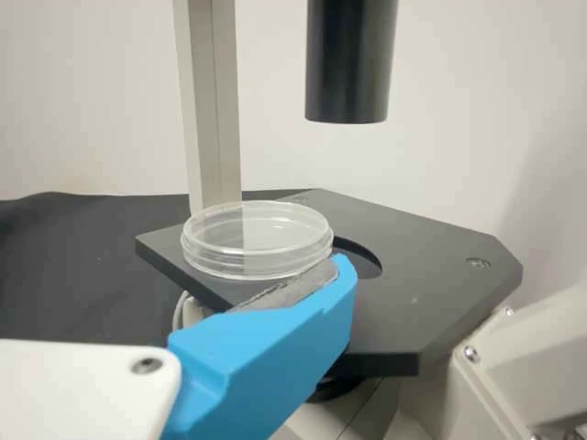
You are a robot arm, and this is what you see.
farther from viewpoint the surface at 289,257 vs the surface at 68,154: The surface at 68,154
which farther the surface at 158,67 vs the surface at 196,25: The surface at 158,67
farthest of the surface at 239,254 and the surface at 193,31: The surface at 193,31
